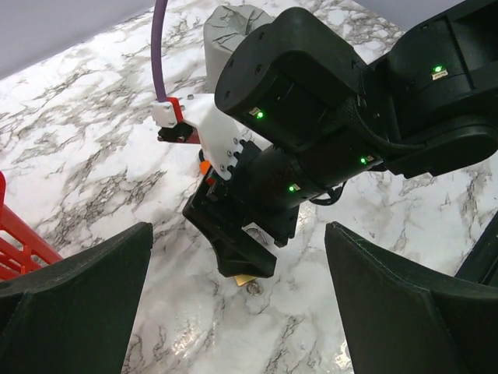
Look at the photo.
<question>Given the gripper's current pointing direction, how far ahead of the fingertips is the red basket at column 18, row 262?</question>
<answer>Around 0.013 m to go.</answer>
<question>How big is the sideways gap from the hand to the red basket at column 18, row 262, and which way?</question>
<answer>It comes to 0.153 m left.</answer>
